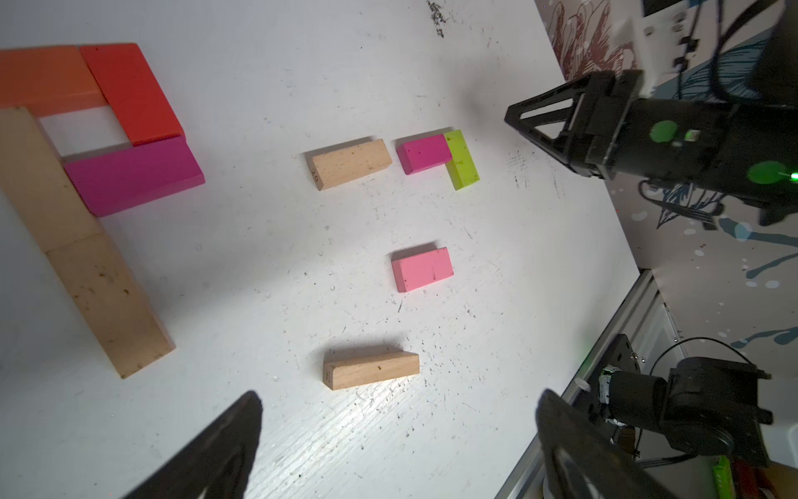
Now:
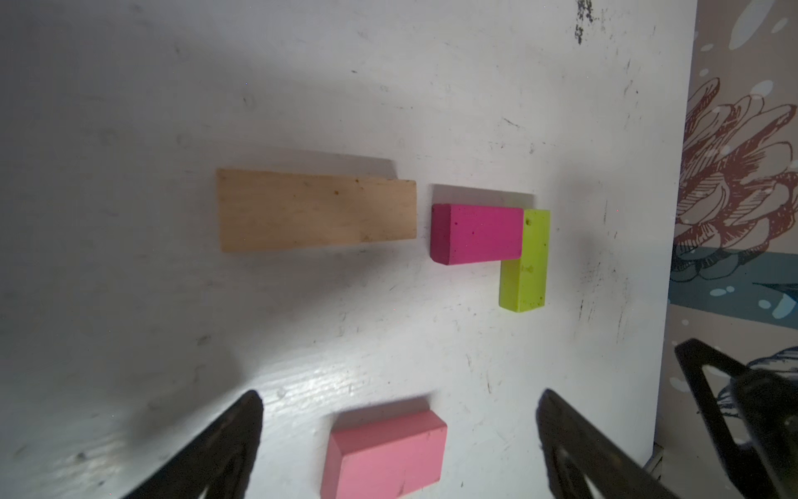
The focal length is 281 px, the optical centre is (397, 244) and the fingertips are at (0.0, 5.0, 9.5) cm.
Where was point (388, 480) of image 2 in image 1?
[425, 272]
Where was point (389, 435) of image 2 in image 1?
[418, 254]
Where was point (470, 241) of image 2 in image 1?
[420, 157]
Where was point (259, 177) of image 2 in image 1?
[324, 155]
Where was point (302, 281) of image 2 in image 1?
[353, 198]
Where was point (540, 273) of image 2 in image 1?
[469, 162]
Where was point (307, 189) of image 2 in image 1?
[341, 155]
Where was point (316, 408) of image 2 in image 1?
[380, 252]
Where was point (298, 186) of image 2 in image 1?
[338, 155]
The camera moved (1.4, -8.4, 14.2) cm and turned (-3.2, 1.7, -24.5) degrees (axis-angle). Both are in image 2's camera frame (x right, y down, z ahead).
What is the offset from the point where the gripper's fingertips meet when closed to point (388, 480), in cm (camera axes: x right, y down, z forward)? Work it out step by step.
In image 1: (425, 272)
Lens distortion: small
With the camera's turn undone = (425, 272) rotated by (3.2, -1.7, 24.5) degrees = (406, 264)
Disparity in y = 264 - 480 = -216 px
Pixels from centre = 264 - 244 = 20 px
Depth = (focal length × move down - pixels from centre × move ahead) / disparity = (281 × (-8.4) - 20 × 14.2) / (-216) = (-2360.4 - 284) / (-216) = -2644.4 / (-216) = 12.2 cm
Right of the camera ≈ -0.4 cm
Down from the camera ≈ 9.6 cm
Offset = (right, down, depth) - fingertips = (-0.4, 9.6, 12.2) - (0.0, 5.0, 9.5) = (-0.4, 4.6, 2.7) cm
Between the fingers? no
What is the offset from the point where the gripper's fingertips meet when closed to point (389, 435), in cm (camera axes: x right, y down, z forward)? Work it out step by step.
In image 1: (418, 254)
Lens distortion: small
With the camera's turn undone = (418, 254) rotated by (3.2, -1.7, 24.5) degrees = (407, 245)
Disparity in y = 245 - 435 = -190 px
Pixels from centre = 245 - 244 = 1 px
Depth = (focal length × move down - pixels from centre × move ahead) / disparity = (281 × (-8.4) - 1 × 14.2) / (-190) = (-2360.4 - 14.2) / (-190) = -2374.6 / (-190) = 12.5 cm
Right of the camera ≈ -0.3 cm
Down from the camera ≈ 8.0 cm
Offset = (right, down, depth) - fingertips = (-0.3, 8.0, 12.5) - (0.0, 5.0, 9.5) = (-0.3, 3.0, 3.0) cm
Between the fingers? no
